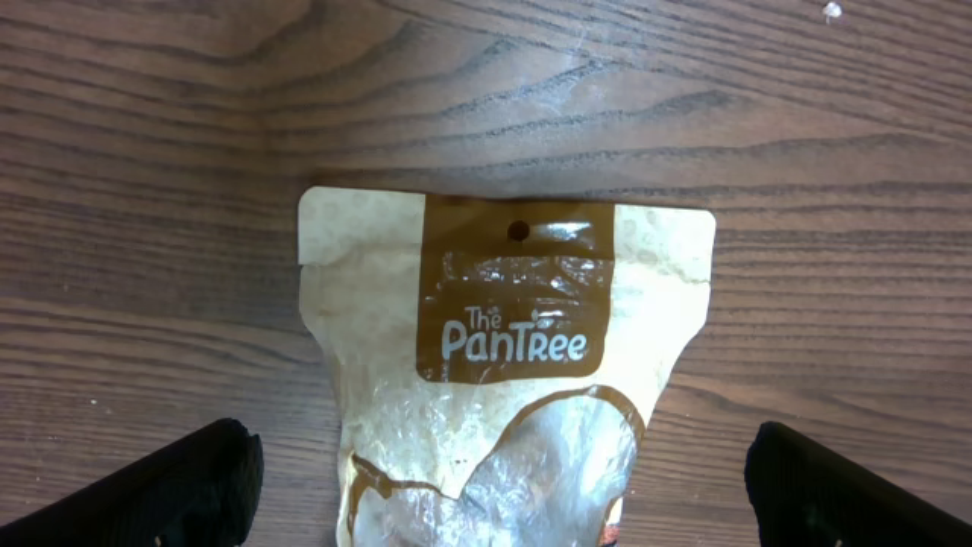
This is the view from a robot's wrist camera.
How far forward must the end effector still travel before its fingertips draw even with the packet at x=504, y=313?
The forward distance from the fingertips along the gripper's pointing direction to the packet at x=504, y=313 is 7.9 cm.
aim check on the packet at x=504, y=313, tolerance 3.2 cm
Yes.
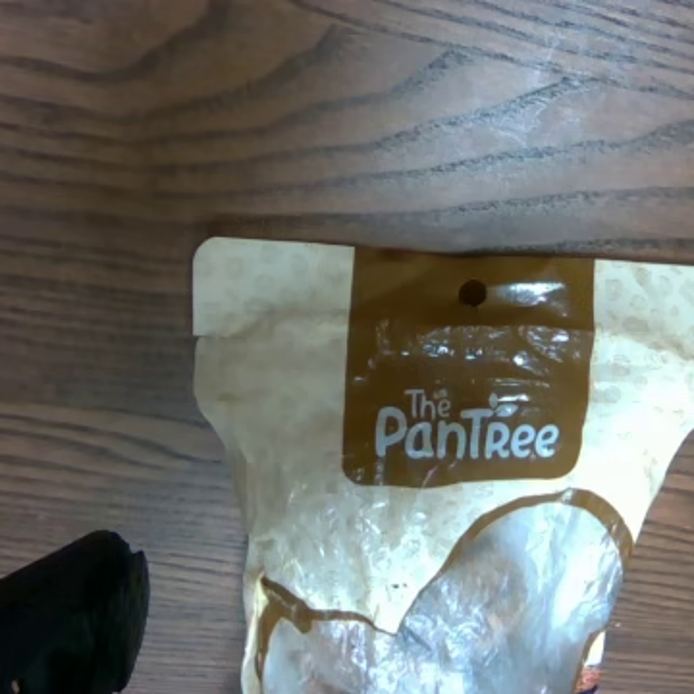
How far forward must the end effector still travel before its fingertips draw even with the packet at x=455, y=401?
The forward distance from the fingertips along the gripper's pointing direction to the packet at x=455, y=401 is 7.8 cm.
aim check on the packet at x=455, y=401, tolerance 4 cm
Yes.
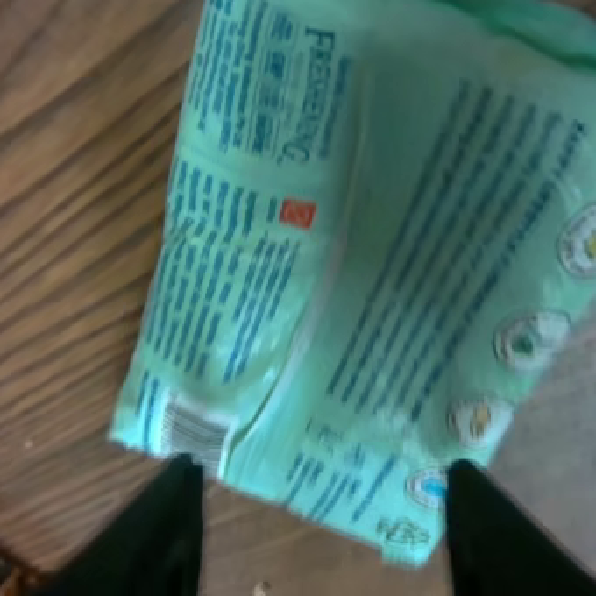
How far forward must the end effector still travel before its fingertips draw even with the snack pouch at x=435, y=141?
The forward distance from the fingertips along the gripper's pointing direction to the snack pouch at x=435, y=141 is 1.5 cm.
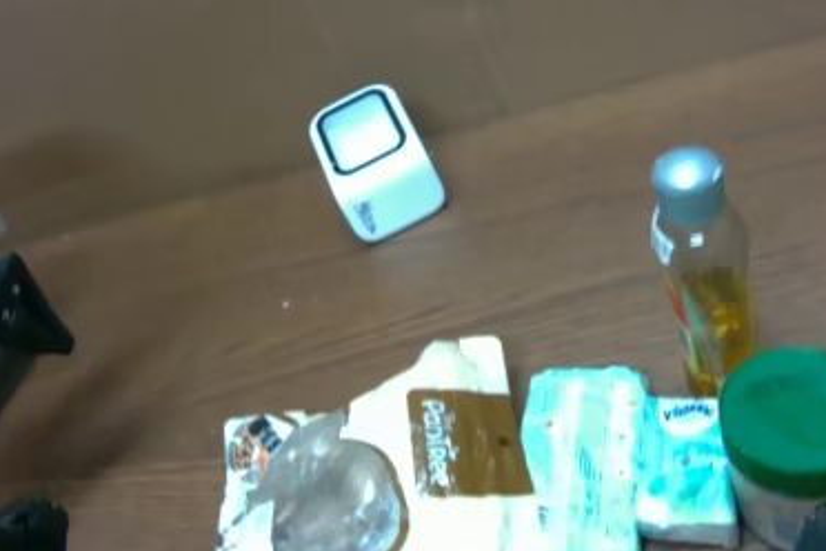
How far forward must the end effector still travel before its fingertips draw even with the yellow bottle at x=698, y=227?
The forward distance from the fingertips along the gripper's pointing direction to the yellow bottle at x=698, y=227 is 23.9 cm.
